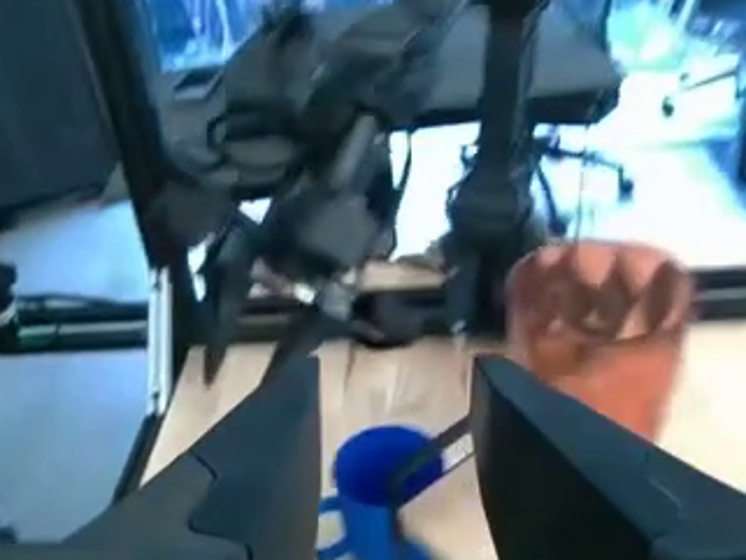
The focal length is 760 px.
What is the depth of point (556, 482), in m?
0.076
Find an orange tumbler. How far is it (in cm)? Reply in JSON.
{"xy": [600, 293], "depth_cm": 39.7}
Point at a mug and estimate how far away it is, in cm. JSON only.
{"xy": [382, 449], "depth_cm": 61.2}
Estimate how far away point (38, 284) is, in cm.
287.5
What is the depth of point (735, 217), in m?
2.682
